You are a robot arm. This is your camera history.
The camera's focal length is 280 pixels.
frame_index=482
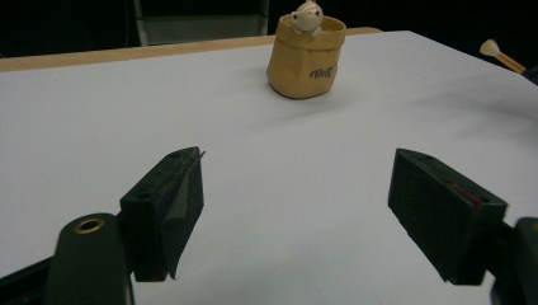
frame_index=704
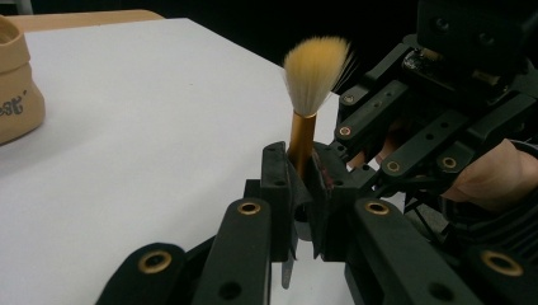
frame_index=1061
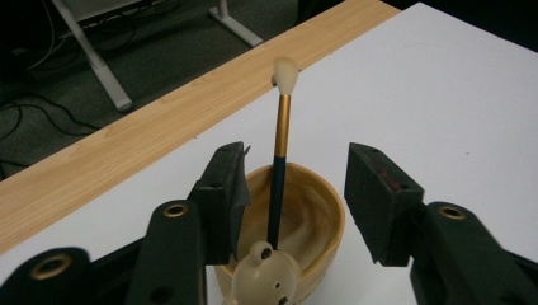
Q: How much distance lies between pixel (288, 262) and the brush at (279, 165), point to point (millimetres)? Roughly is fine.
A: 53 mm
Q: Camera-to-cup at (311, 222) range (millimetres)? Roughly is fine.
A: 195 mm
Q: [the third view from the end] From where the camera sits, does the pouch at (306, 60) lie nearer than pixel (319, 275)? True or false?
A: False
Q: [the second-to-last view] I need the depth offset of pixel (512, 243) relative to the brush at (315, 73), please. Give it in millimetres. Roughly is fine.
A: 108 mm
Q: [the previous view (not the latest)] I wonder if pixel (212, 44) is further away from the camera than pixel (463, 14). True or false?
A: True
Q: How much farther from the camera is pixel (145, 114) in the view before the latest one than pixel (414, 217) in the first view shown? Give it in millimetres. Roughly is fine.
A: 206 mm
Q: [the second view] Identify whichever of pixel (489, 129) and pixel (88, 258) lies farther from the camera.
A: Pixel (88, 258)
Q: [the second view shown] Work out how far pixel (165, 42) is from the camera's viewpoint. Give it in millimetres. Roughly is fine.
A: 443 mm
